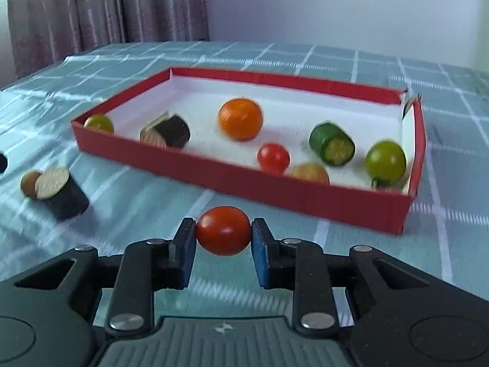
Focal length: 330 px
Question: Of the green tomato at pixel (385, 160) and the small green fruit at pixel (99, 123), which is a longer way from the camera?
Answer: the small green fruit

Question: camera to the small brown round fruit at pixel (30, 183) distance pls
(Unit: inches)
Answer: 9.7 in

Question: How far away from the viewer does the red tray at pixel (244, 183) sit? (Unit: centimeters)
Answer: 23.0 cm

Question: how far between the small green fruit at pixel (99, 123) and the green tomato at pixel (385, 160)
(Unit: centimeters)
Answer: 26.5 cm

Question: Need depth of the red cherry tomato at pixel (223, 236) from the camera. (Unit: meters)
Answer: 0.118 m

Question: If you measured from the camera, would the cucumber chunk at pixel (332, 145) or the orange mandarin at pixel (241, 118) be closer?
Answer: the cucumber chunk

